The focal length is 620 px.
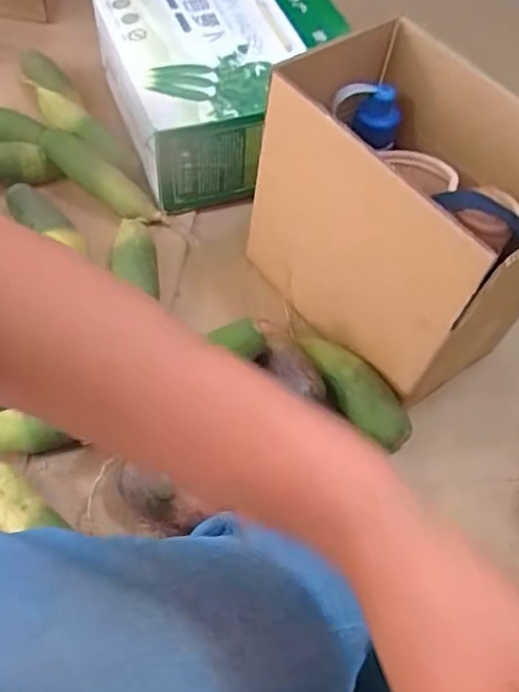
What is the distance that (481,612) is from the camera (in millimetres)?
166

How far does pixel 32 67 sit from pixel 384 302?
0.755 m

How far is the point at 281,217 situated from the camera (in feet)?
2.674

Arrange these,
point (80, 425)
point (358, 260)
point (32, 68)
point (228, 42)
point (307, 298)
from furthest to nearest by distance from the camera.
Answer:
point (32, 68)
point (228, 42)
point (307, 298)
point (358, 260)
point (80, 425)

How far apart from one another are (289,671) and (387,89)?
0.720 m

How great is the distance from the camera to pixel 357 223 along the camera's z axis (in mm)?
737

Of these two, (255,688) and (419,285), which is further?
(419,285)

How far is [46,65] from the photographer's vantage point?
108.5 cm

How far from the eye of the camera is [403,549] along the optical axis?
6.85 inches

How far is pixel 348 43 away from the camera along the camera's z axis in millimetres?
761

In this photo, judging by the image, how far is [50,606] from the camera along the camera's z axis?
254mm

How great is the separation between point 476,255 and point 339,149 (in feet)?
0.628

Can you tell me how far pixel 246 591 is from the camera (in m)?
0.247

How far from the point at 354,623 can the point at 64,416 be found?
16.3 cm

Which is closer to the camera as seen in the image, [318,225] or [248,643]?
[248,643]

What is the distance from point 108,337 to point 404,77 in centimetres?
71.2

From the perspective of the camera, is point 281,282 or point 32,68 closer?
point 281,282

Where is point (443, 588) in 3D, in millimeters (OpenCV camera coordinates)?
(52, 69, 169)

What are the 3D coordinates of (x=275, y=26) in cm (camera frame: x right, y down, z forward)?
(2.2, -47.2, 98.2)

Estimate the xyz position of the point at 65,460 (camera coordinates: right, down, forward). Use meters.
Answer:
(-0.235, 0.140, 0.726)

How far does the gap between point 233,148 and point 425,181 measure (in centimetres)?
27.5

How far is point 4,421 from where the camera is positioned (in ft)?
2.272

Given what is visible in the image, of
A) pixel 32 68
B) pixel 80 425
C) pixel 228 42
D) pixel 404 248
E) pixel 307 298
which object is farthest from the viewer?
pixel 32 68
